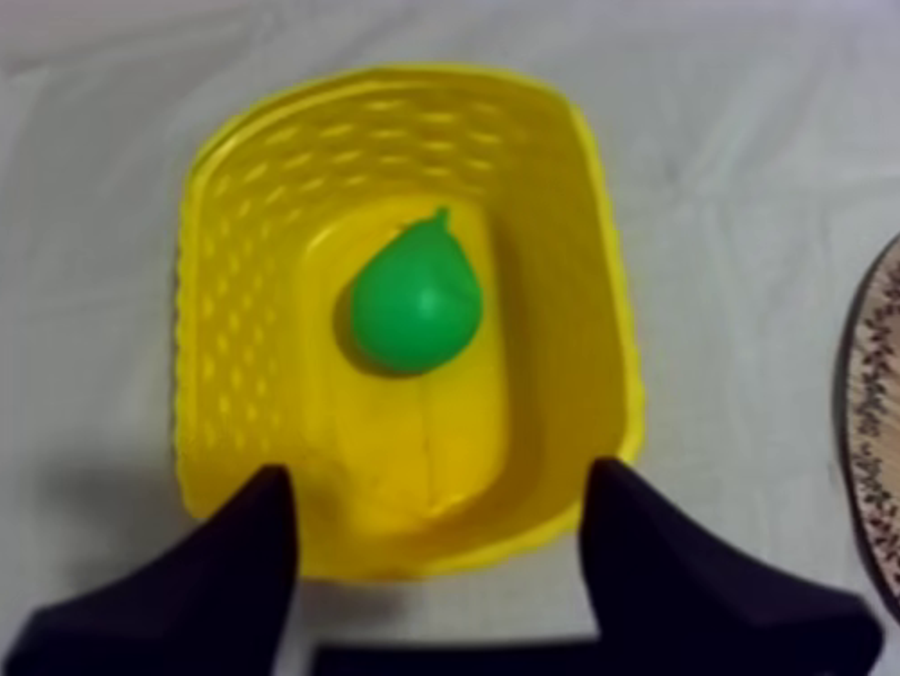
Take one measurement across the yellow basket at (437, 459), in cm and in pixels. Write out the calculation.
Physical size ≈ 20.2 cm
Edge pixels: (176, 331), (628, 313)
Size in the image = sqrt((628 - 176)^2 + (331 - 313)^2) = 452 px
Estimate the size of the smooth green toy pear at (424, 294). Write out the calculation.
Physical size ≈ 6.7 cm
Edge pixels: (353, 330), (472, 270)
Size in the image = sqrt((472 - 353)^2 + (330 - 270)^2) = 133 px
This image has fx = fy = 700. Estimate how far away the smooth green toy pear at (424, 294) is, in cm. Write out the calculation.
Distance = focal length * physical size / size in the image = 700 * 6.7 / 133 = 35.3 cm
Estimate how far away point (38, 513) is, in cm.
39.1
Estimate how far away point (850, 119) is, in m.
0.42
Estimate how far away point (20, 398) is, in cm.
41.6
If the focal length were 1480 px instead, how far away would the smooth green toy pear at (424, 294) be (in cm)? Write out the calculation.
Distance = focal length * physical size / size in the image = 1480 * 6.7 / 133 = 74.6 cm
